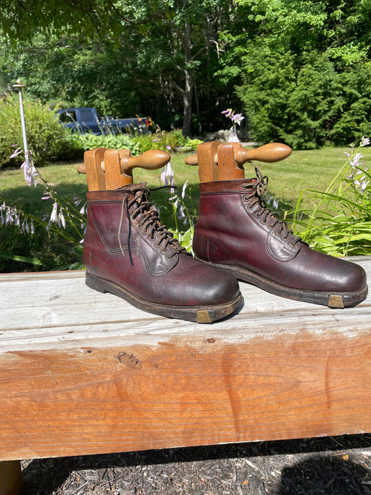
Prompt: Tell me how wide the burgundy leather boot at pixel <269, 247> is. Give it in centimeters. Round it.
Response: It measures about 12 cm.

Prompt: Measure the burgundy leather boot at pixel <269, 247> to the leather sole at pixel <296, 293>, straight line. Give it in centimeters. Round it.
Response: I get 9 cm.

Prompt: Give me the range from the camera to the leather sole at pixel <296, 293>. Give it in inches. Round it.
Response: Maybe 37 in.

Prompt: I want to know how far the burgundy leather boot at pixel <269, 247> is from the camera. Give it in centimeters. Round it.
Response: Depth: 96 cm.

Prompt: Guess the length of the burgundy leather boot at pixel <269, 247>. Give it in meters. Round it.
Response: About 0.32 m, I think.

